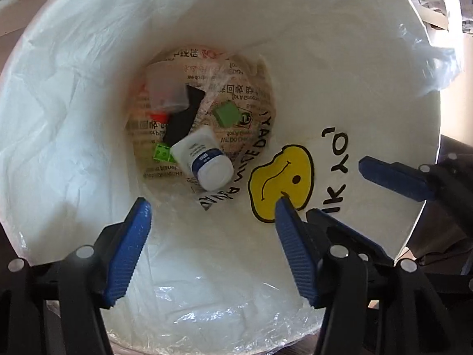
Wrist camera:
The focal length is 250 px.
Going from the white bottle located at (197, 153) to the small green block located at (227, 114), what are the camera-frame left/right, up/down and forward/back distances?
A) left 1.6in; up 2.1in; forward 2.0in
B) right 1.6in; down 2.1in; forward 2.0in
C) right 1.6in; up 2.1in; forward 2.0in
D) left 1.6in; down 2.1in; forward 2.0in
C
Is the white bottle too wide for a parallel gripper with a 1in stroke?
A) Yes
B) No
A
